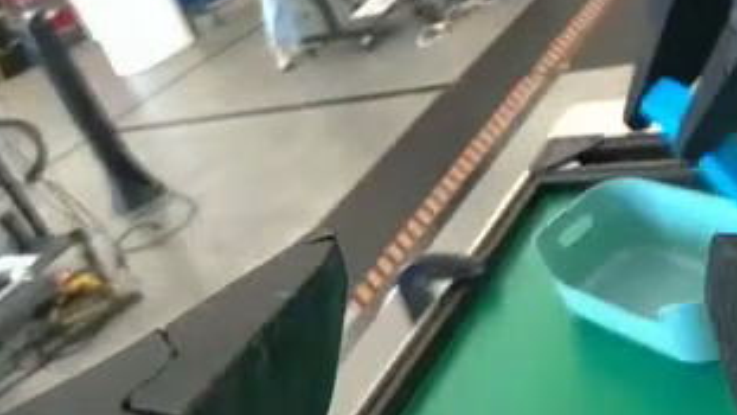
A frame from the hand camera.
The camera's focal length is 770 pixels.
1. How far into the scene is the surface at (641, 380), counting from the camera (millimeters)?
488 mm.
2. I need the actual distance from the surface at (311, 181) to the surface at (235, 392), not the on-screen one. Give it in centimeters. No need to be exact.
345 cm.
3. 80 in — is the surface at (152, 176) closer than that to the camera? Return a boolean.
False
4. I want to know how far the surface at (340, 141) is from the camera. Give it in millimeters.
3776 mm.
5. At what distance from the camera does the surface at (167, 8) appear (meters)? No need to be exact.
6.20 m.
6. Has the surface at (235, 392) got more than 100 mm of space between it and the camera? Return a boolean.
False
